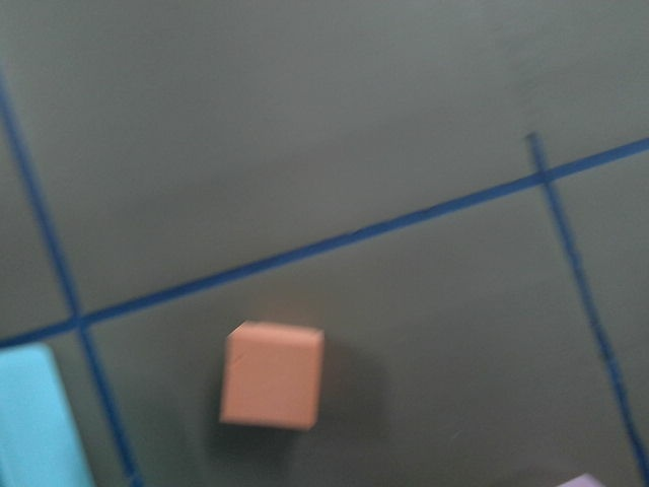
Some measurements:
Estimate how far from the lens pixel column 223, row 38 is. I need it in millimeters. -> around 381 millimeters
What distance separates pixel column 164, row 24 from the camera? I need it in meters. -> around 0.380 meters
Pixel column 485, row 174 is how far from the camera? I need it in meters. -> around 0.386 meters
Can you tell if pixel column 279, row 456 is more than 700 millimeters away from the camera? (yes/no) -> no
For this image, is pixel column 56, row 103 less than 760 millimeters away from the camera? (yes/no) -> yes
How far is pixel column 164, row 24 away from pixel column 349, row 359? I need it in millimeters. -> around 308 millimeters
